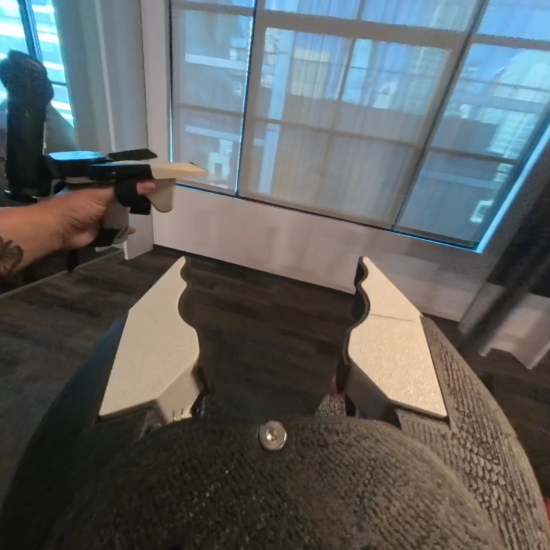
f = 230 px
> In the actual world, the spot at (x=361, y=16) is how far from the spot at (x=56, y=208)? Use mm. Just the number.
2450
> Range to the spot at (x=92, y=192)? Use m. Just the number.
0.259
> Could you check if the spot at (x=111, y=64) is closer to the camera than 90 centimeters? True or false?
false
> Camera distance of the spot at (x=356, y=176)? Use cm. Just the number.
206.7
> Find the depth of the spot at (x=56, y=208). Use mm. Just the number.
243
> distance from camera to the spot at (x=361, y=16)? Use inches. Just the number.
65.7
